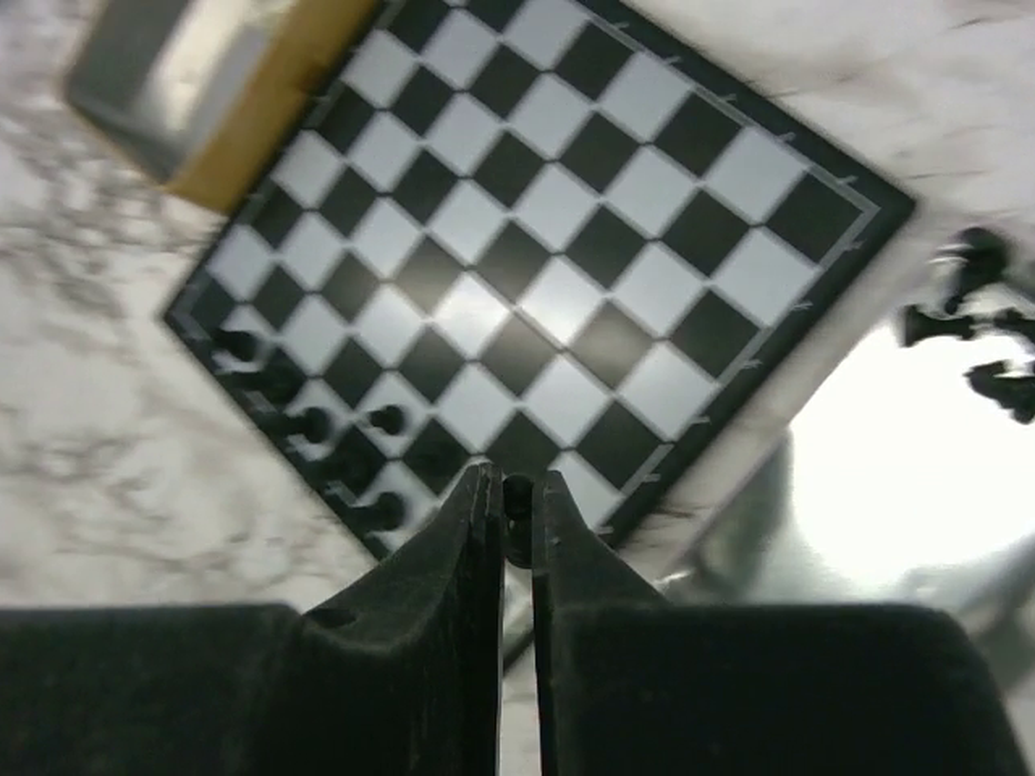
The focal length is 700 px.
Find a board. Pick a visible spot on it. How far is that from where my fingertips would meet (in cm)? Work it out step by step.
Where the fingertips would meet: pixel (520, 481), depth ≈ 14.9 cm
Board: pixel (544, 241), depth ≈ 32.8 cm
Forward = object depth − fingertip depth = 32.8 − 14.9 = 17.9 cm
Right of the fingertips ≈ 0.5 cm
Down from the fingertips ≈ -8.9 cm
Total distance = √(forward² + right² + down²) = √(17.9² + 0.5² + (-8.9)²) = 20.0 cm
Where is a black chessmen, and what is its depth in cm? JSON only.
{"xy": [925, 327], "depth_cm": 28.6}
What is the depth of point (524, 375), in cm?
32.8
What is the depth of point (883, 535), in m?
0.289
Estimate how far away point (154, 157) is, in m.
0.417
